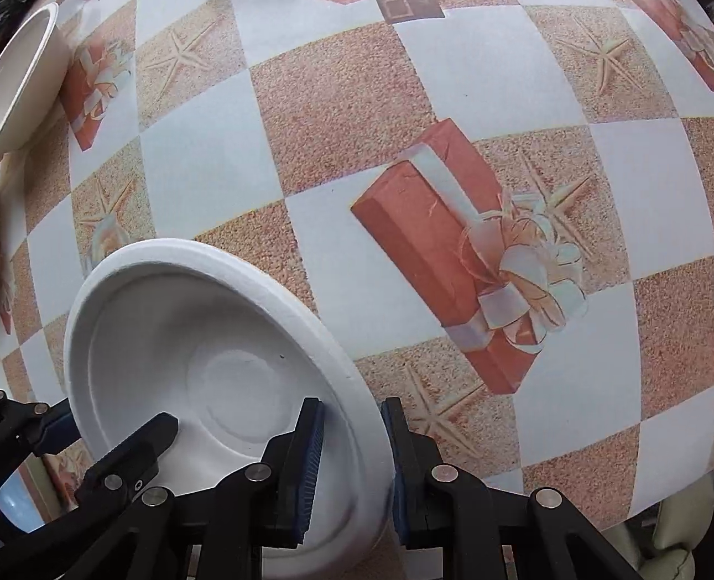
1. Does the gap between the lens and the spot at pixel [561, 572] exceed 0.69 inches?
yes
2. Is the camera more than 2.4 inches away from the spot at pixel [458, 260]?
yes
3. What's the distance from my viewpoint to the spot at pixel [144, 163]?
The spot at pixel [144, 163] sits about 5.3 inches away.
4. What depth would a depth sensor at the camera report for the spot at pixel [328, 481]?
Somewhere near 4.6 inches.
